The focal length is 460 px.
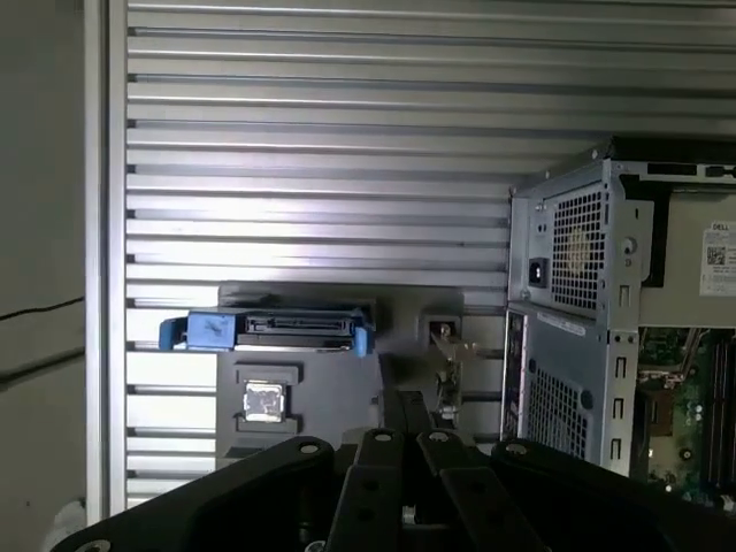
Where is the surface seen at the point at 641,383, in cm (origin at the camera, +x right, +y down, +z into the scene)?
(24.1, 9.1, 39.9)

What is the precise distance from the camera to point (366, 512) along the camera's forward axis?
0.271 feet

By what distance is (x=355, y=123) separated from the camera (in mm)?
399

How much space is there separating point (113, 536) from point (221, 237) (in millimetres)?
345

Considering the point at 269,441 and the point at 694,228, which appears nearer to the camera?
the point at 694,228

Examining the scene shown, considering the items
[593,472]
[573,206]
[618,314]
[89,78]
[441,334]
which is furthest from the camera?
[89,78]

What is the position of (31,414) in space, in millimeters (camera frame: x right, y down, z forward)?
(-913, 361, 1216)

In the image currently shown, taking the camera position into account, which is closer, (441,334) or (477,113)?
(441,334)

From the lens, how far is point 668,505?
9.0 centimetres

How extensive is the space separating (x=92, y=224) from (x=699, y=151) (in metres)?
0.45

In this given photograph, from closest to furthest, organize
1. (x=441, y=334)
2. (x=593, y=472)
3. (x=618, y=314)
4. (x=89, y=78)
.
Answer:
(x=593, y=472)
(x=618, y=314)
(x=441, y=334)
(x=89, y=78)

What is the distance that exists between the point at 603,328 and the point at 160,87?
15.61 inches

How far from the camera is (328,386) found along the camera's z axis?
0.40 metres

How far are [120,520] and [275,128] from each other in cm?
36.4

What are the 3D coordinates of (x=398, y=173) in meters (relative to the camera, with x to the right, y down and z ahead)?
(0.026, -0.096, 0.401)

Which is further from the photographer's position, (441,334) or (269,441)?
(269,441)

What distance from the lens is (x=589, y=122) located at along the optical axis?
0.40m

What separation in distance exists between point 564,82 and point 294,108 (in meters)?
0.24

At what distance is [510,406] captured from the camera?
15.11 inches

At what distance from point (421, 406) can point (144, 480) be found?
375mm

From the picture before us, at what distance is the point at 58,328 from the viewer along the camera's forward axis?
3.951 feet

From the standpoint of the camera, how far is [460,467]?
10.3 centimetres

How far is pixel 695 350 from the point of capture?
1.283 ft
